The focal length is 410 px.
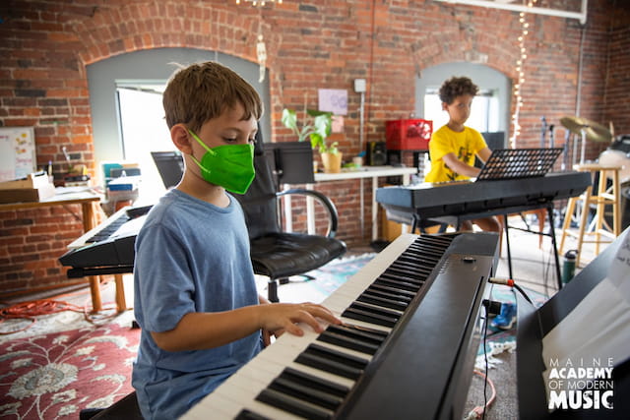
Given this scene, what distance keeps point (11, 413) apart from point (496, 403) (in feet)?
6.93

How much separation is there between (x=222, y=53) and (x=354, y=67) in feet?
4.72

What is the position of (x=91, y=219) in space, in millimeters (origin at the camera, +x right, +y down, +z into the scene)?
(-1559, 69, 2861)

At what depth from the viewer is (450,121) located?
293 cm

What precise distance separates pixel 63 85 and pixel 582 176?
3.93 meters

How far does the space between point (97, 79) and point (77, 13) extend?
52 centimetres

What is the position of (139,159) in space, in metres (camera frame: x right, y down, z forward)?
(-1.64, -0.47, 3.83)

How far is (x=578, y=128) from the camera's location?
14.6ft

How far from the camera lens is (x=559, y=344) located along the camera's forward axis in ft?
2.80

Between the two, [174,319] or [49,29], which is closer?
[174,319]

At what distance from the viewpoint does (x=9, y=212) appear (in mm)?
3352

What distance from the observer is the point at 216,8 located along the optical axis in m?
3.82

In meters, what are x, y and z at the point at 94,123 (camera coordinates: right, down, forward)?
(-1.92, -0.75, 3.58)

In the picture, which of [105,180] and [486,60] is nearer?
[105,180]

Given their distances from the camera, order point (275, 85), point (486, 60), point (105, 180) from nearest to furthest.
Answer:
point (105, 180) < point (275, 85) < point (486, 60)

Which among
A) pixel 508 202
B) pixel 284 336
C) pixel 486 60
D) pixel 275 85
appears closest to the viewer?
pixel 284 336

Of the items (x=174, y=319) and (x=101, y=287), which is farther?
(x=101, y=287)

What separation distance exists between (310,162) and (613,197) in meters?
2.65

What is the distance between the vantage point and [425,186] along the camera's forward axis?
80.4 inches

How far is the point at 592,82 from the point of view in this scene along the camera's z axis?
6293 mm

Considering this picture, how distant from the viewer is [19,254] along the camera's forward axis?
3.43 metres

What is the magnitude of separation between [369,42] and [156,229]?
4303mm

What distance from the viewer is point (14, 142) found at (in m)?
3.29
